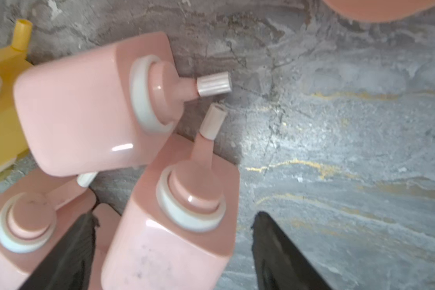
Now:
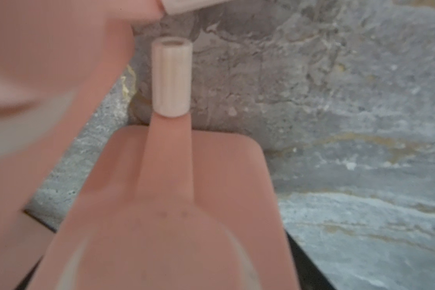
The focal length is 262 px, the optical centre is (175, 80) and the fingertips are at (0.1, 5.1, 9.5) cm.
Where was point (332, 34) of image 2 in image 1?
[278, 107]
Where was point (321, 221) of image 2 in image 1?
[290, 218]
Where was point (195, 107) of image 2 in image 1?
[214, 141]
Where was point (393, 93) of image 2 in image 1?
[313, 138]
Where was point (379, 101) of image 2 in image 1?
[307, 142]
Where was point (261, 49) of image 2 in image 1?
[245, 112]
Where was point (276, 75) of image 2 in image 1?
[254, 126]
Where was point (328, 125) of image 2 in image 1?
[284, 154]
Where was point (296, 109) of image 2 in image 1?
[266, 144]
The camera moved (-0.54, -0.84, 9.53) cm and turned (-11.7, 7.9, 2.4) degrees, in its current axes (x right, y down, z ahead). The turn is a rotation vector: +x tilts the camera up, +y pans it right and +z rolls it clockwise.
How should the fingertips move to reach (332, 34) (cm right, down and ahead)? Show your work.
In image 1: (278, 107)
Lens distortion: small
Corrected for the turn = (278, 107) rotated by (11.7, -7.9, -2.4) degrees = (238, 50)
Parallax in x = 238 - 332 = -94 px
Pixels from centre = 238 - 175 = 63 px
Depth = (focal length * move right - pixels from centre * move ahead) / parallax = (262 * (-0.54) - 63 * 9.53) / (-94) = (-141.48 - 600.39) / (-94) = -741.87 / (-94) = 7.9 cm
Right of the camera = (x - centre x) * depth / focal length = (332 - 175) * 7.9 / 262 = 4.7 cm
Down from the camera = (y - centre y) * depth / focal length = (34 - 80) * 7.9 / 262 = -1.4 cm
Offset = (right, down, depth) - fingertips = (4.7, -1.4, 7.9) - (0.1, 5.1, 9.5) = (4.6, -6.5, -1.6) cm
Is that point where the fingertips would close? no
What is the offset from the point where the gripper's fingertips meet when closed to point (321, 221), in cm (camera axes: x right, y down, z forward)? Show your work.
In image 1: (290, 218)
Lens distortion: small
Corrected for the turn = (290, 218) rotated by (11.7, -7.9, -2.4) degrees = (246, 147)
Parallax in x = 246 - 321 = -75 px
Pixels from centre = 246 - 175 = 71 px
Depth = (focal length * move right - pixels from centre * move ahead) / parallax = (262 * (-0.54) - 71 * 9.53) / (-75) = (-141.48 - 676.63) / (-75) = -818.11 / (-75) = 10.9 cm
Right of the camera ~ 6.1 cm
Down from the camera ~ 5.5 cm
Offset = (right, down, depth) - fingertips = (6.1, 5.5, 10.9) - (0.1, 5.1, 9.5) = (6.0, 0.4, 1.4) cm
Is that point where the fingertips would close? no
